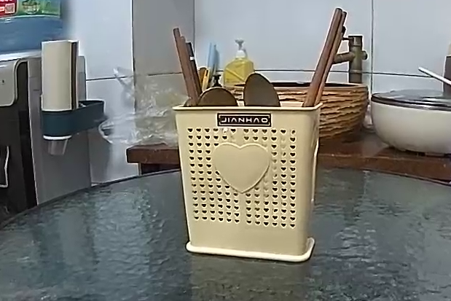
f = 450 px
**i wonder if the cream utensil holder @ (251,186) is wider than 30 centimeters**
no

**Give the depth of the cream utensil holder @ (251,186) relative to the camera. Tell me briefly.**
Somewhere near 44.6 centimeters.

